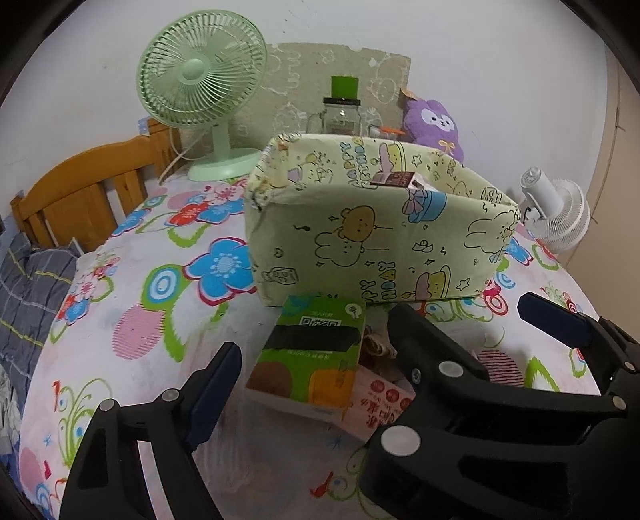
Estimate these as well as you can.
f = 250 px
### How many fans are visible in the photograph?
Two

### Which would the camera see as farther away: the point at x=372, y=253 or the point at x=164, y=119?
the point at x=164, y=119

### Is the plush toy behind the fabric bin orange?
No, it is purple.

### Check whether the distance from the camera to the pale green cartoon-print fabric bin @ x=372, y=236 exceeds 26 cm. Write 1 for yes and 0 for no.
0

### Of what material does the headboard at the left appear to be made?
The headboard appears to be made of wood.

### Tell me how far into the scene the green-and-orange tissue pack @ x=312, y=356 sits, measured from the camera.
12.0 cm

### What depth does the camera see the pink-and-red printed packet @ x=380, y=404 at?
12.4 cm

